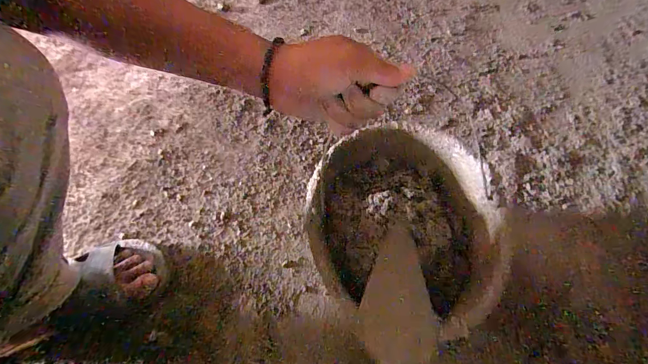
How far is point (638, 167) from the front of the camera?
1.889ft

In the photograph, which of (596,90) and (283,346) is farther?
(596,90)

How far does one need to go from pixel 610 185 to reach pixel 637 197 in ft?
0.127

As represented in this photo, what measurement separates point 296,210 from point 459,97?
1.328 feet

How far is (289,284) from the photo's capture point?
1.749 feet

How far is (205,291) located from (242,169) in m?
0.221

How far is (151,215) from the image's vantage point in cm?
61.3

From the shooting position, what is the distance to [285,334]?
504mm

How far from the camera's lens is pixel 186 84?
0.767m

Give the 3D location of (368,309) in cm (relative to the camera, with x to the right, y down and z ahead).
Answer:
(6.2, 18.0, 49.9)

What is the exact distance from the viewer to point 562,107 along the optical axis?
0.666 metres

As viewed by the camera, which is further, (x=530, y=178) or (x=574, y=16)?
(x=574, y=16)

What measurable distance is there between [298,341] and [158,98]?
571mm

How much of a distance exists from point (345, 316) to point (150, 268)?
293mm

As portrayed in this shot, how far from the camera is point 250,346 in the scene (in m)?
0.499

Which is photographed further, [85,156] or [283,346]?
[85,156]

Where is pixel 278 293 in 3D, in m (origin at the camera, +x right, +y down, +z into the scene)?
(-0.067, 0.164, 0.527)

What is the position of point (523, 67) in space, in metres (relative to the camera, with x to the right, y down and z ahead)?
(0.426, -0.243, 0.732)

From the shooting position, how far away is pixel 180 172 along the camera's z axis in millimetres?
660

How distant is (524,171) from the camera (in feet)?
1.952

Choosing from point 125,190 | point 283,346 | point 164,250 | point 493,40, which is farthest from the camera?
point 493,40

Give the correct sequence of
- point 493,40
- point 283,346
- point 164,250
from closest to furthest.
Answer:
point 283,346 → point 164,250 → point 493,40

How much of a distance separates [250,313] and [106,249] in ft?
0.785
